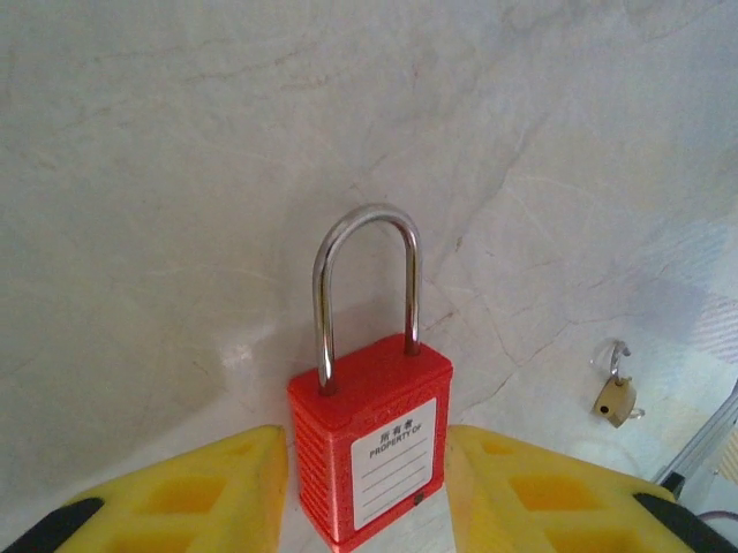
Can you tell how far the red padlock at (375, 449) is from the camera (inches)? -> approximately 4.2 inches
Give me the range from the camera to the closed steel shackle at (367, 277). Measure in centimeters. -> approximately 11.6 centimeters
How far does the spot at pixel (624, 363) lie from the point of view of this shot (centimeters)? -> approximately 25.7 centimeters
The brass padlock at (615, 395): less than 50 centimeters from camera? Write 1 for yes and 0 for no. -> 1
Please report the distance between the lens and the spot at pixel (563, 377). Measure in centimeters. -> approximately 21.1 centimeters
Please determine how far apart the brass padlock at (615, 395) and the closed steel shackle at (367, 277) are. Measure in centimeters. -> approximately 19.9 centimeters
